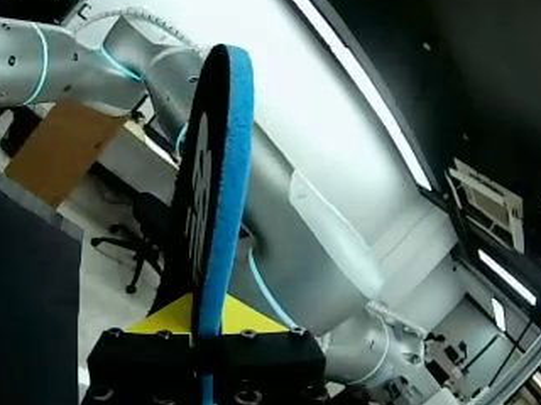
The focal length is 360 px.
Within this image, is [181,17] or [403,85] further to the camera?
[403,85]

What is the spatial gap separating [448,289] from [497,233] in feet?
9.520

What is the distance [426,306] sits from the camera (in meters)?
6.066

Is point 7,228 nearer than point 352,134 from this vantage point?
Yes

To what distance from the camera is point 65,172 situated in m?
2.032

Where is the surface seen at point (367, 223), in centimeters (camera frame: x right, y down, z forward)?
(133.7, 30.7, 478.5)

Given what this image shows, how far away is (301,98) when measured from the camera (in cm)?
354.4

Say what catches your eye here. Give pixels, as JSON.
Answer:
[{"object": "insole", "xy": [217, 169]}]

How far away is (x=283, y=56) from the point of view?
325.9 cm

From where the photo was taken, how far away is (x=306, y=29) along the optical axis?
10.613 feet

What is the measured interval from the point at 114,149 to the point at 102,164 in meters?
0.234

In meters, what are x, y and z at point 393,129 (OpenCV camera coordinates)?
(1.436, -0.803, 3.904)

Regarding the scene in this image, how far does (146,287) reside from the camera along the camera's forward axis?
2.518m

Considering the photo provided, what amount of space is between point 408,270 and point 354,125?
8.041 feet

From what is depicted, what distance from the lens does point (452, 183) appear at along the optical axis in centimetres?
366.5

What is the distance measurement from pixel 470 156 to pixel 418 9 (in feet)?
6.991

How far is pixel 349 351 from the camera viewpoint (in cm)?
43.6

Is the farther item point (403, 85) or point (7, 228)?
point (403, 85)
